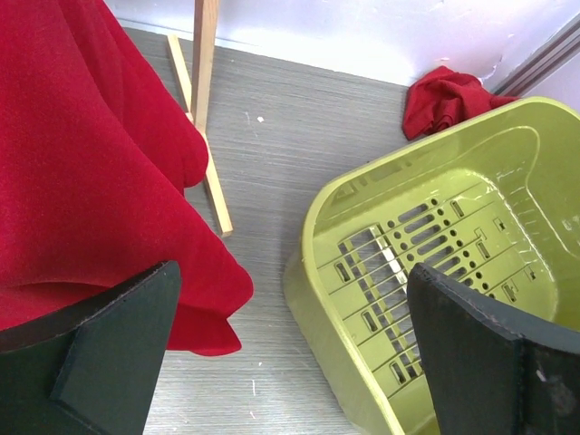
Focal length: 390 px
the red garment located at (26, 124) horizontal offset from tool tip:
left 6.2 cm
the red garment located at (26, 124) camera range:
9.3 cm
